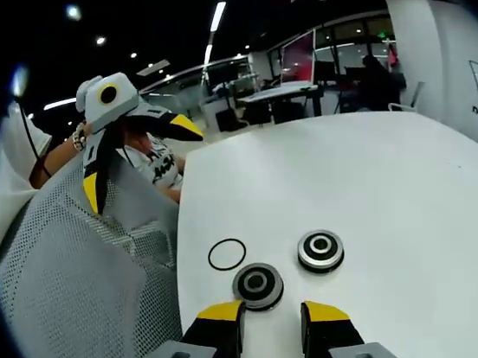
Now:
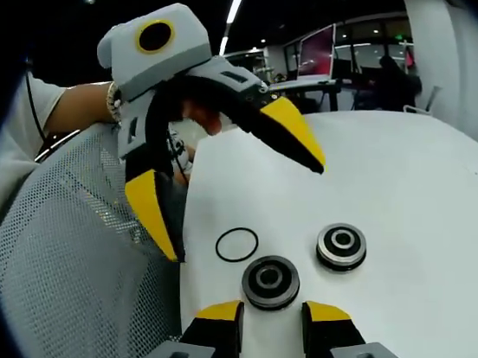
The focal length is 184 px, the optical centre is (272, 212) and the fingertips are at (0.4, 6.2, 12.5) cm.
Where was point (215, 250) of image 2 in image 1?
[207, 260]
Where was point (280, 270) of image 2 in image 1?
[265, 275]
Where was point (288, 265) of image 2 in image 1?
[272, 271]
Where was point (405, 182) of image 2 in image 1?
[384, 183]
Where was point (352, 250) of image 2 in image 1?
[330, 253]
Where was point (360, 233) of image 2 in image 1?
[337, 237]
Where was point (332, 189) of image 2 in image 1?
[312, 196]
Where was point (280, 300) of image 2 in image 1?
[266, 301]
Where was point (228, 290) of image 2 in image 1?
[220, 295]
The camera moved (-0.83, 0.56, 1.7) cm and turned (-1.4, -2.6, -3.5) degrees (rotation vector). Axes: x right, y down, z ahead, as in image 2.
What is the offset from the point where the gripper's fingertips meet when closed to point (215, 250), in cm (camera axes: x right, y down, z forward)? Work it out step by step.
Same point in image 1: (207, 260)
Lens distortion: small
Without the rotation = (207, 260) rotated by (1.4, 2.6, 3.5) degrees = (214, 251)
Disparity in x = 214 - 215 = -1 px, too small to triangulate
Depth ~ 17.6 cm
Right of the camera ~ -5.8 cm
Down from the camera ~ 3.8 cm
From the fingertips = (right, down, depth) - fingertips = (-5.8, 3.8, 17.6) - (0.4, 6.2, 12.5) = (-6.2, -2.4, 5.1) cm
Would the fingertips close on that exact spot? no
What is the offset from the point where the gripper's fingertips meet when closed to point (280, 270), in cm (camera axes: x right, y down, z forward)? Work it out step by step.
Same point in image 1: (265, 275)
Lens distortion: too large to triangulate
Depth ~ 13.1 cm
Right of the camera = (x - centre x) * depth / focal length = (280 - 272) * 13.1 / 184 = 0.6 cm
Down from the camera = (y - centre y) * depth / focal length = (270 - 212) * 13.1 / 184 = 4.1 cm
From the fingertips = (right, down, depth) - fingertips = (0.6, 4.1, 13.1) - (0.4, 6.2, 12.5) = (0.2, -2.1, 0.6) cm
Would the fingertips close on that exact spot? no
